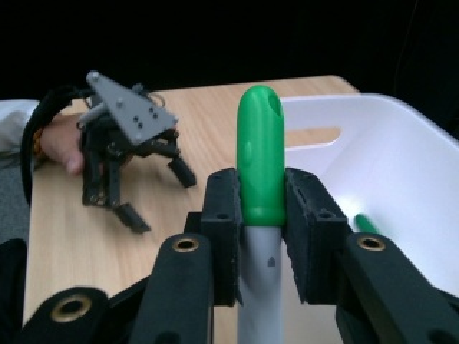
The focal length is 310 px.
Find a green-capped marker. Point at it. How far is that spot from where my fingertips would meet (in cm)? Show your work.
Where the fingertips would meet: at (259, 190), depth ≈ 11.2 cm
Green-capped marker: at (260, 172), depth ≈ 10.2 cm
Forward = object depth - fingertip depth = 10.2 - 11.2 = -1.0 cm
Right of the fingertips ≈ 0.0 cm
Down from the fingertips ≈ -0.6 cm
Total distance = √(forward² + right² + down²) = √((-1.0)² + 0.0² + (-0.6)²) = 1.2 cm
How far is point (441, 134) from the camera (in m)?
0.287
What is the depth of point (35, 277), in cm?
29.5
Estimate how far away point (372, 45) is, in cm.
140.4
